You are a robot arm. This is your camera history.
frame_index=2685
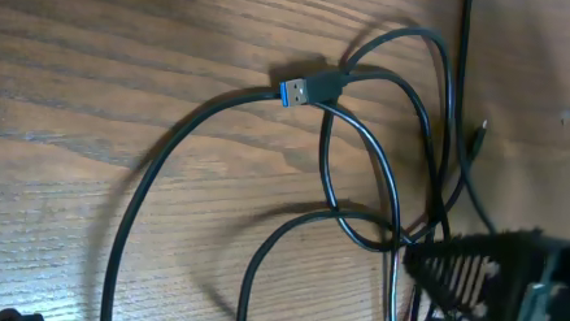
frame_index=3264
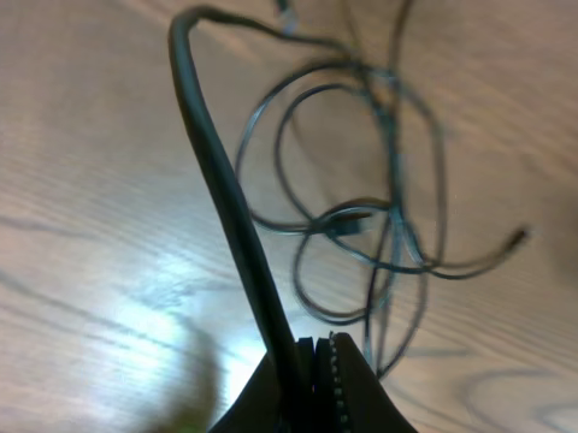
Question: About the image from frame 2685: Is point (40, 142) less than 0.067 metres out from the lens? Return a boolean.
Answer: False

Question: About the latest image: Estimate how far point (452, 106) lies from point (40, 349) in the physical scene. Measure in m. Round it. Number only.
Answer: 0.42

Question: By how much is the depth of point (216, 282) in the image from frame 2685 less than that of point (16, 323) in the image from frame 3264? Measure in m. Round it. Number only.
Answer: 0.14

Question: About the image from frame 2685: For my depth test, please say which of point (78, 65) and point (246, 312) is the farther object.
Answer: point (246, 312)

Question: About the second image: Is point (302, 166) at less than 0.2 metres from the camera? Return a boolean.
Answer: False

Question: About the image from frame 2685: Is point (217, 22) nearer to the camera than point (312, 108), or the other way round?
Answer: point (217, 22)

